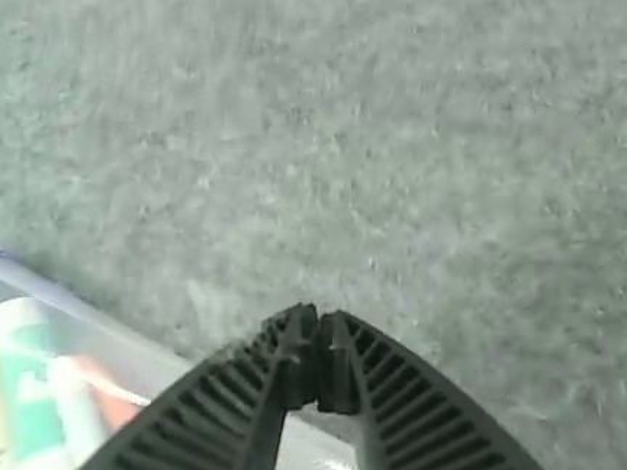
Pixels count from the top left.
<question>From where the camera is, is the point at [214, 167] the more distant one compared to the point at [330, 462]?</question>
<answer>Yep.</answer>
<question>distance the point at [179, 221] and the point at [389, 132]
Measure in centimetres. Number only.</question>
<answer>10.0</answer>
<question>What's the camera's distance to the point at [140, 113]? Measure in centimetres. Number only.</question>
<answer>31.5</answer>
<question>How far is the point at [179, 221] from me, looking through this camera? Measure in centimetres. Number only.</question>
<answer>28.9</answer>
